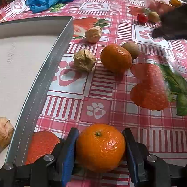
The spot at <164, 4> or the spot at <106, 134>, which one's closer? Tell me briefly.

The spot at <106, 134> is closer.

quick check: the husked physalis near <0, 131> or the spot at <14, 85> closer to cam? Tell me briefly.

The husked physalis near <0, 131>, by the look of it.

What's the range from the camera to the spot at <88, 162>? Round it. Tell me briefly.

Around 9 cm.

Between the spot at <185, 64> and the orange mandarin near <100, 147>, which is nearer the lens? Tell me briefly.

The orange mandarin near <100, 147>, it seems.

